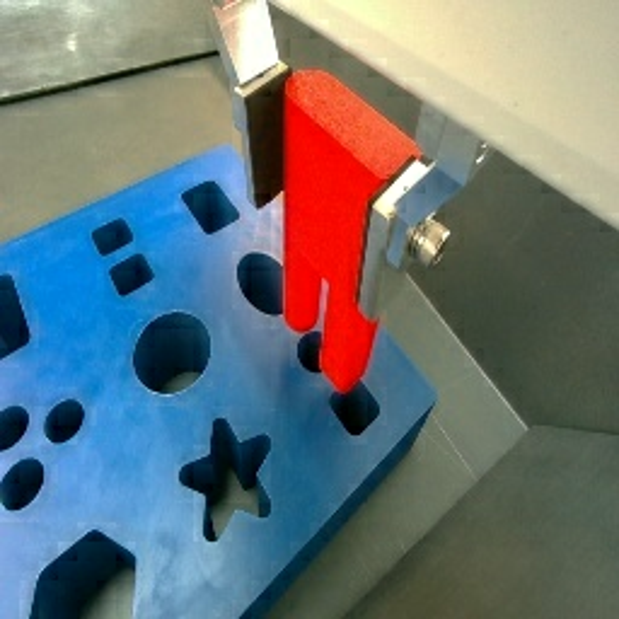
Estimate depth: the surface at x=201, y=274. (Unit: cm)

I'd estimate 24.5cm.

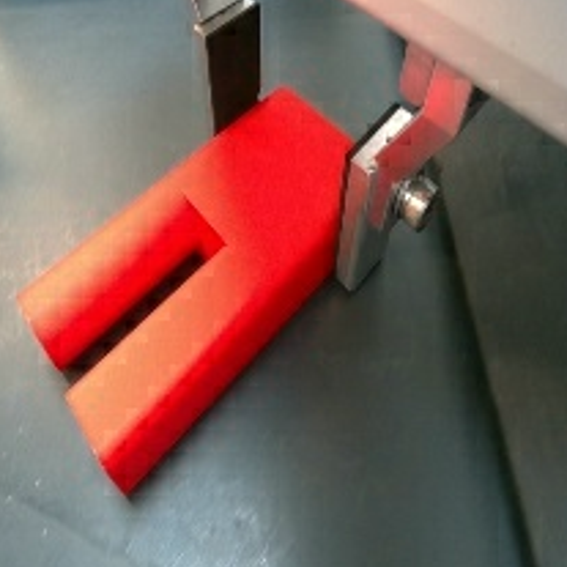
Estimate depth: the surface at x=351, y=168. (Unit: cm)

I'd estimate 11.6cm.

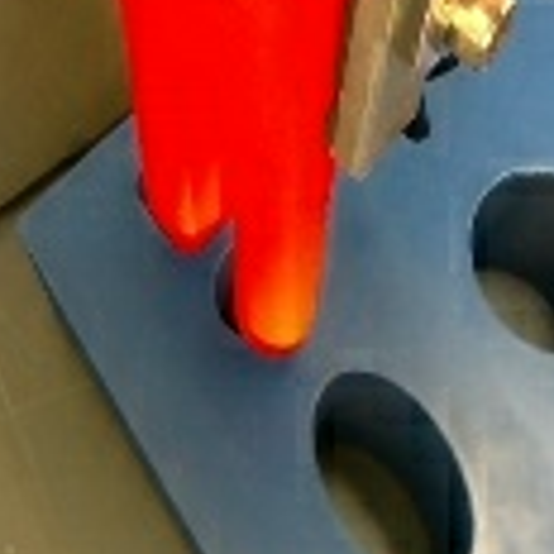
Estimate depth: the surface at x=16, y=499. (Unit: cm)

I'd estimate 23.8cm.

